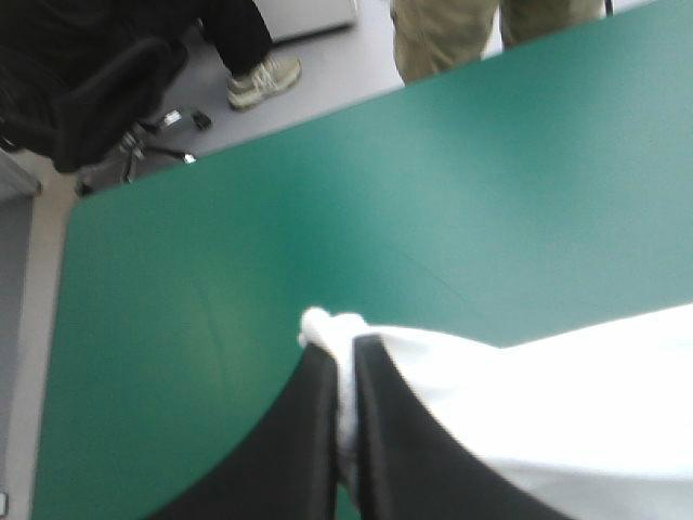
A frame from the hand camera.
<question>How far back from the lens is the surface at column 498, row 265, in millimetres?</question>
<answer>I'd estimate 497 mm.</answer>
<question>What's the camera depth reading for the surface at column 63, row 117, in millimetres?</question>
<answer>Estimated at 1305 mm.</answer>
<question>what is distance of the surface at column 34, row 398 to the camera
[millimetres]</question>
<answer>It's roughly 1500 mm from the lens.</answer>
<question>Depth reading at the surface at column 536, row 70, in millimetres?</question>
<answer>Somewhere near 625 mm.</answer>
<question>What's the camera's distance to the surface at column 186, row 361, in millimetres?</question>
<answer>It's roughly 529 mm from the lens.</answer>
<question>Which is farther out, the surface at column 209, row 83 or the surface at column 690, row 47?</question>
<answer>I think the surface at column 209, row 83.</answer>
